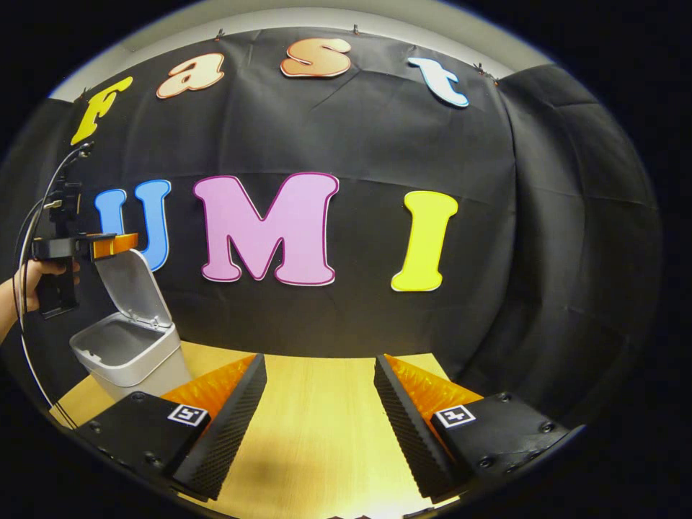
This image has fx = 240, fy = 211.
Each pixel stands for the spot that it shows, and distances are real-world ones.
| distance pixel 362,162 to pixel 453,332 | 69.5 cm |
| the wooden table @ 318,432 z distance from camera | 38.6 cm |
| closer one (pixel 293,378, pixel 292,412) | pixel 292,412 |
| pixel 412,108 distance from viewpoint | 49.9 cm |
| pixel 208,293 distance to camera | 55.7 cm |
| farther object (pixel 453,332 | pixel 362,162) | pixel 453,332 |
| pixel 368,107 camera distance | 48.3 cm |
